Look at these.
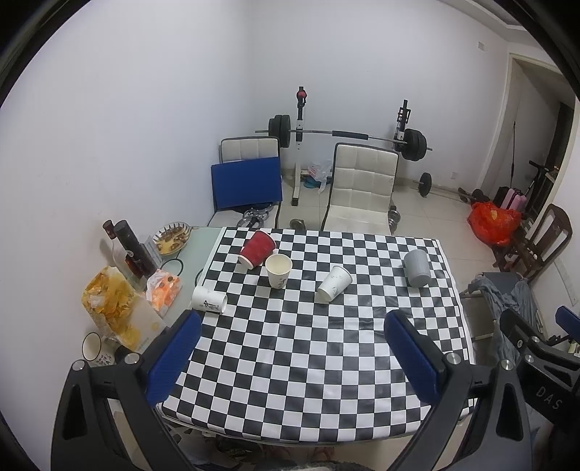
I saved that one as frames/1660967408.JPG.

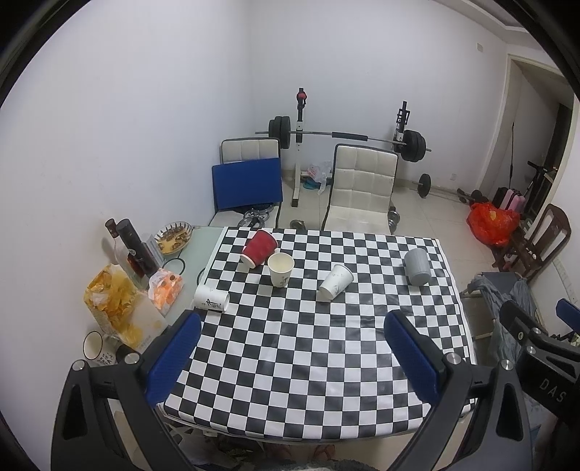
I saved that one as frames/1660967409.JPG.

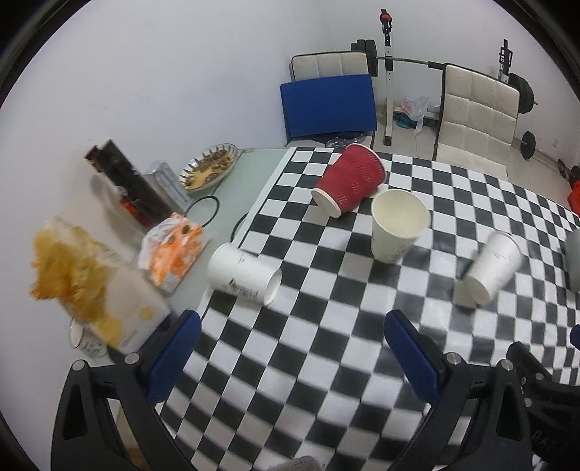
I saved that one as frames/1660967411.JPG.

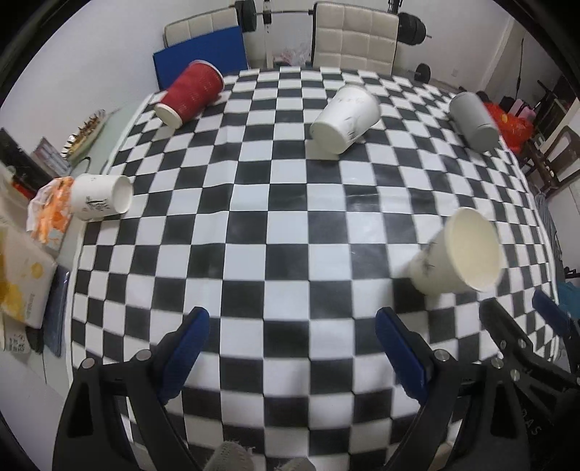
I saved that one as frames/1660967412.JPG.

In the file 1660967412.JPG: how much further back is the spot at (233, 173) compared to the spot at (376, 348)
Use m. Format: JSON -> {"estimate_m": 0.07}
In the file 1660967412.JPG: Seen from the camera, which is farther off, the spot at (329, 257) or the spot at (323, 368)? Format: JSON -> {"estimate": "spot at (329, 257)"}
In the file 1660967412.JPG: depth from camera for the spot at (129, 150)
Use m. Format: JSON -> {"estimate_m": 0.30}
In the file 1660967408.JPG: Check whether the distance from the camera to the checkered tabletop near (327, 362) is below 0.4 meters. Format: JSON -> {"estimate": false}
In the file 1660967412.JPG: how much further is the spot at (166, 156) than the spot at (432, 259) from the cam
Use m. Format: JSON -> {"estimate_m": 0.12}
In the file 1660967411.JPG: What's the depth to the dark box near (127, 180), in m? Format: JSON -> {"estimate_m": 0.31}
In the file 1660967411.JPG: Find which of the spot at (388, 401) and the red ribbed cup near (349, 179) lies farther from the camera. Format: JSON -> {"estimate": "red ribbed cup near (349, 179)"}
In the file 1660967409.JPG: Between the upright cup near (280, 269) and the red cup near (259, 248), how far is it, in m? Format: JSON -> {"estimate_m": 0.12}
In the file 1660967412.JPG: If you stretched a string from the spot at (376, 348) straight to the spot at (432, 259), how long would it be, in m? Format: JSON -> {"estimate_m": 0.10}
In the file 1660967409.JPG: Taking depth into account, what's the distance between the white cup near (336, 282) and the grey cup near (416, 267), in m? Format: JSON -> {"estimate_m": 0.28}
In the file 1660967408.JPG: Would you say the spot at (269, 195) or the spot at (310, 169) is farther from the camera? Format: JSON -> {"estimate": "spot at (310, 169)"}
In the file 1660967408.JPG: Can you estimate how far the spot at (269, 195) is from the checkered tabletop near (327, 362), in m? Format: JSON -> {"estimate_m": 1.14}
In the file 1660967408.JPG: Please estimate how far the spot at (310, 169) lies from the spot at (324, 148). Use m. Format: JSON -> {"estimate_m": 0.29}
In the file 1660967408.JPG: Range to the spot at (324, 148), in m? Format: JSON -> {"estimate_m": 2.23}
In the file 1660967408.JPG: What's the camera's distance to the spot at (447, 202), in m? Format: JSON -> {"estimate_m": 2.30}
